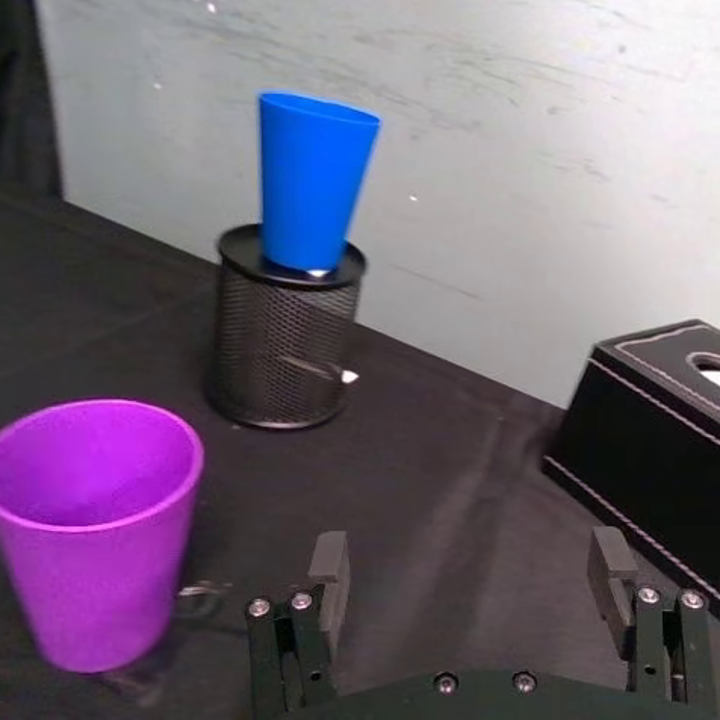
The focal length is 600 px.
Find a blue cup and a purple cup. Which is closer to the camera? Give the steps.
Blue cup: pixel (316, 141), depth ~ 28.3 cm
Purple cup: pixel (85, 486), depth ~ 21.9 cm
Comparison: 21.9 < 28.3
Closer to the camera: purple cup
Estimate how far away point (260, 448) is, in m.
0.334
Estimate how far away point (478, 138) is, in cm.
66.1
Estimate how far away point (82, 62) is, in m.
0.855
